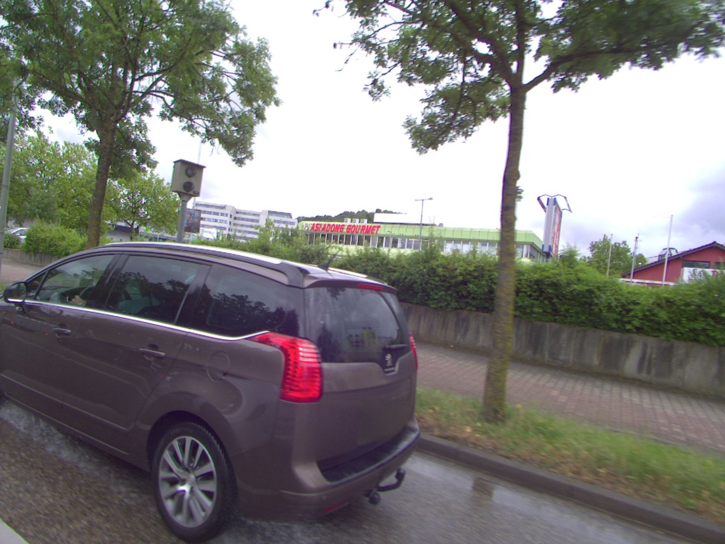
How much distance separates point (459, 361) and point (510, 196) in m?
5.03

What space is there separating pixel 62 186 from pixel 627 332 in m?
48.1

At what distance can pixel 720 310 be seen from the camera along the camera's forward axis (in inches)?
342

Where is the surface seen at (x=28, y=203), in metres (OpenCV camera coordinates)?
(-34.37, -6.76, 44.66)

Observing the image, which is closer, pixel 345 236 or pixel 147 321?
pixel 147 321

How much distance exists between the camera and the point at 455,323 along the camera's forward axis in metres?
11.2

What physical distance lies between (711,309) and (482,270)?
438cm

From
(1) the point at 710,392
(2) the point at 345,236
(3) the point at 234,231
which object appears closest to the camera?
(1) the point at 710,392

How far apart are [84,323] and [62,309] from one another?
16.2 inches

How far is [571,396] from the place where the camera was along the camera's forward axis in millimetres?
7303

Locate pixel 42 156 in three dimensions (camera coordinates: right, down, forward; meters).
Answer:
(-31.01, -10.76, 42.25)

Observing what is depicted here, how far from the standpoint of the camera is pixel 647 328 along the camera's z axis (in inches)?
367

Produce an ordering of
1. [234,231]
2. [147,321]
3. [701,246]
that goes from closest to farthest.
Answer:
[147,321], [234,231], [701,246]

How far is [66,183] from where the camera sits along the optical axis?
4180 centimetres

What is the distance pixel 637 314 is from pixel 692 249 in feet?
151

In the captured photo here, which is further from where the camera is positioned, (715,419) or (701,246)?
(701,246)

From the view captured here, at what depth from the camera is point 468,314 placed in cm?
1110

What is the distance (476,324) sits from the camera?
1100 centimetres

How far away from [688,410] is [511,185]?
5188 millimetres

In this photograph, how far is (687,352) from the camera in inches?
354

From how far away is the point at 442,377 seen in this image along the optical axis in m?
7.56

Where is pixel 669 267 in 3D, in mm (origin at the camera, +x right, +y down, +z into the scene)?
(31365, -416, 47359)

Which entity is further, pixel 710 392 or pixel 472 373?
pixel 710 392
